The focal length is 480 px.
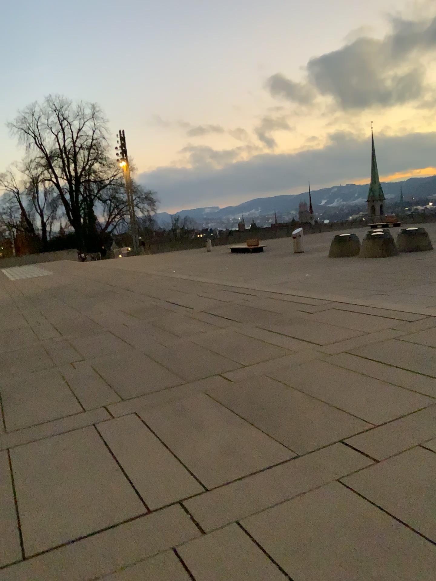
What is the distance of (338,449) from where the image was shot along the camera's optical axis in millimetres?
3492

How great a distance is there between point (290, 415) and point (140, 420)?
1363 millimetres

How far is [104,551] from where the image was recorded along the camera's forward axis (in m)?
2.68

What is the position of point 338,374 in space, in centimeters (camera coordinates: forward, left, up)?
(497, -125, -93)

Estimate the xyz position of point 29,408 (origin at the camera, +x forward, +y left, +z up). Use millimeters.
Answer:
(4945, 1919, -1274)

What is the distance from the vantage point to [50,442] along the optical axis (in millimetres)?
4129

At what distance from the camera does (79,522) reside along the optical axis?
2.97 m

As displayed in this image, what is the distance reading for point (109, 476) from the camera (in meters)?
3.48

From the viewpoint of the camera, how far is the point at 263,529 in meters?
2.70

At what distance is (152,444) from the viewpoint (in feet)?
12.8

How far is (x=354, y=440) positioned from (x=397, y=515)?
0.91 meters

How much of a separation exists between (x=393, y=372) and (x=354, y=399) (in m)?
0.71

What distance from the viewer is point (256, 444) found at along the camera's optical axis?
3.71m

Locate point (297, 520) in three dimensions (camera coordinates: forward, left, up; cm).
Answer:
(275, -46, -134)

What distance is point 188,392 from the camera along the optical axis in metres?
4.97
